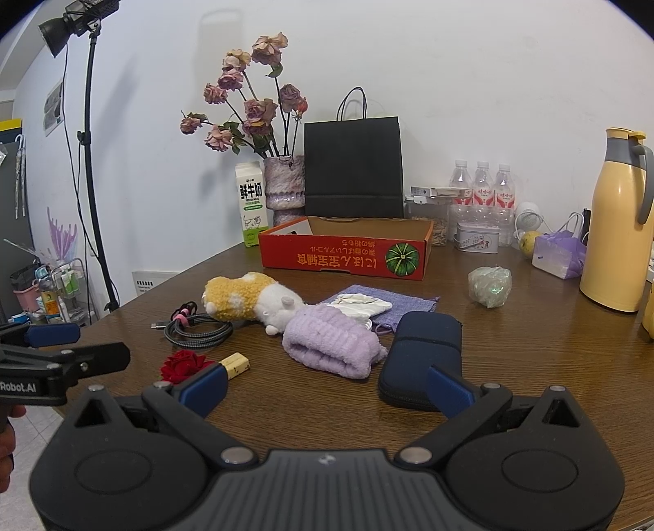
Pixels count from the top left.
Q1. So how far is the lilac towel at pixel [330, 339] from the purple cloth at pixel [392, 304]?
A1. 161 mm or so.

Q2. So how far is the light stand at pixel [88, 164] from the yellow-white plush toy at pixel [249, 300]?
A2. 796 mm or so.

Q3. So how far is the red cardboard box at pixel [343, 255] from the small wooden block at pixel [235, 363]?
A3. 305 mm or so.

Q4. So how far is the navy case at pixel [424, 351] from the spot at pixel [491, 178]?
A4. 664 mm or so.

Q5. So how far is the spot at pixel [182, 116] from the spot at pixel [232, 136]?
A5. 419 mm or so.

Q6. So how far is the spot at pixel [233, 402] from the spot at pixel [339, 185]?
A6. 613 mm or so.

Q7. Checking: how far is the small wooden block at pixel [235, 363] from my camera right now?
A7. Roughly 287 mm from the viewpoint.

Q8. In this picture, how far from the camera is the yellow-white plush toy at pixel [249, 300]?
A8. 362 mm from the camera.

